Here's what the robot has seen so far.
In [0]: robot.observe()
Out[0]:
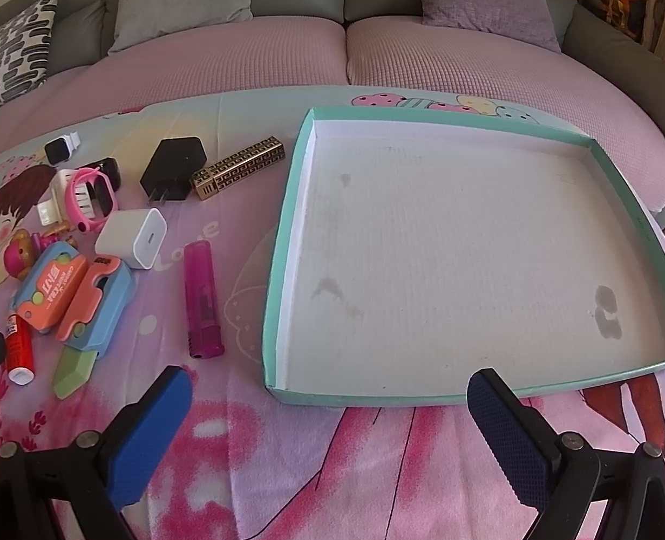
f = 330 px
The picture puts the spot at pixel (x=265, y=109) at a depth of 32.5 centimetres.
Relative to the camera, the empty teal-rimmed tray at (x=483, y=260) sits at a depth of 20.2 centimetres.
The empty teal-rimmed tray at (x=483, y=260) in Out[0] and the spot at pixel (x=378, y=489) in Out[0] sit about 15.1 centimetres from each other.
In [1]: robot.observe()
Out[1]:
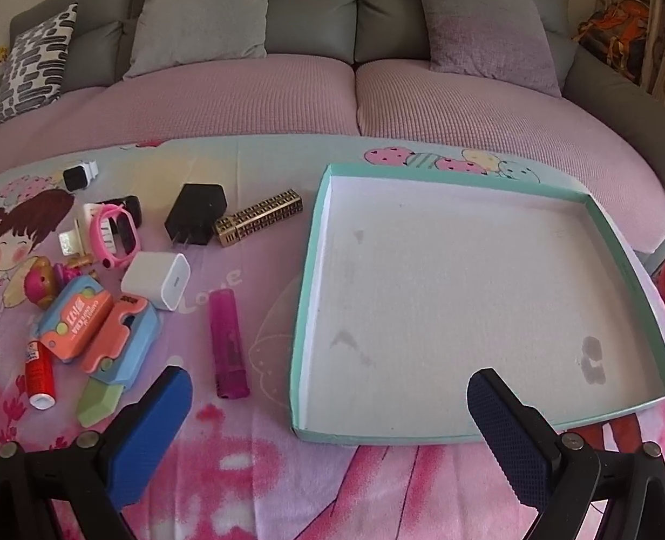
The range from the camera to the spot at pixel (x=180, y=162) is 35.7 centimetres.
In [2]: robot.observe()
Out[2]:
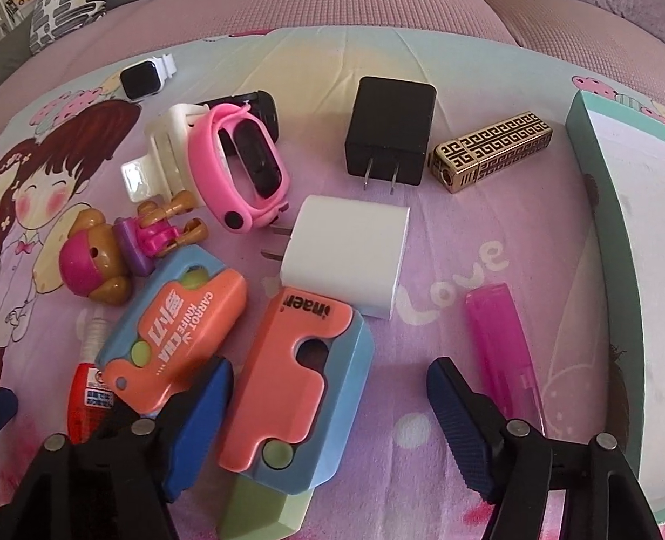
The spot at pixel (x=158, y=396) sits 10.3 centimetres from the camera.
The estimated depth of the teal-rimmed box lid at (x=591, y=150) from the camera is 13.1 centimetres.
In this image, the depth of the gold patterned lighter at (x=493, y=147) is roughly 14.5 centimetres.
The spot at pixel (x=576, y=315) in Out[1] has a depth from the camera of 21.9 centimetres.
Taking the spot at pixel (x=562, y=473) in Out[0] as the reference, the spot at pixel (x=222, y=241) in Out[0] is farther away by 16.8 centimetres.
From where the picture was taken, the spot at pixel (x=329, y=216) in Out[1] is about 29.2 centimetres away.
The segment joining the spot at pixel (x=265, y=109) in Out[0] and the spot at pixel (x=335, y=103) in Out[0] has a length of 7.6 centimetres.
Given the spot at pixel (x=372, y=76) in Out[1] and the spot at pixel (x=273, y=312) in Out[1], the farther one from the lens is the spot at pixel (x=372, y=76) in Out[1].
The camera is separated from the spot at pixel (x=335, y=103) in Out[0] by 32.7 centimetres.
